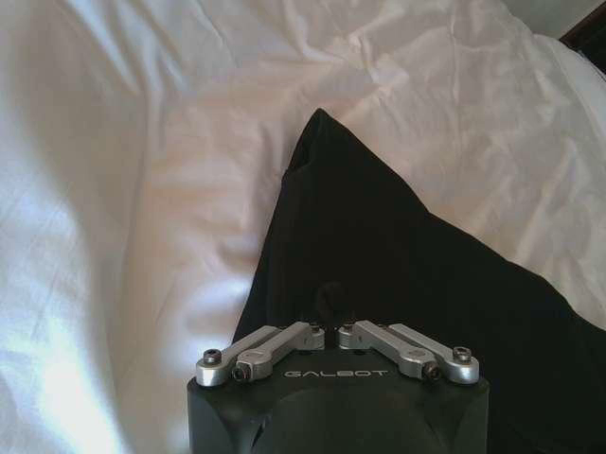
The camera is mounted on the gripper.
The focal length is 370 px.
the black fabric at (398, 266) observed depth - 32 centimeters
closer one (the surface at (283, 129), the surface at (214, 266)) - the surface at (214, 266)
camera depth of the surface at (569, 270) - 54 centimeters
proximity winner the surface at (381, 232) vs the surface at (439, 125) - the surface at (381, 232)
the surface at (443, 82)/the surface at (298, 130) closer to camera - the surface at (298, 130)
